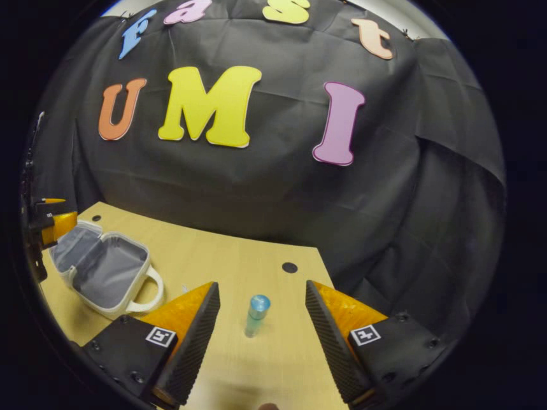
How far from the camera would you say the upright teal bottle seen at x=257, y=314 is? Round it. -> about 32 centimeters
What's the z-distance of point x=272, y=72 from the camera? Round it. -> about 56 centimeters
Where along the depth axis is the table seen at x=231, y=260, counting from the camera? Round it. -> about 64 centimeters
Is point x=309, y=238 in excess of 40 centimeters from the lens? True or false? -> true
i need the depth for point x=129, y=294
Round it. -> about 35 centimeters
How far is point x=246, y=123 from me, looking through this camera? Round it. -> about 61 centimeters
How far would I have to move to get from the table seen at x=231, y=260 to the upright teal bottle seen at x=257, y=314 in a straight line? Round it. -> about 34 centimeters
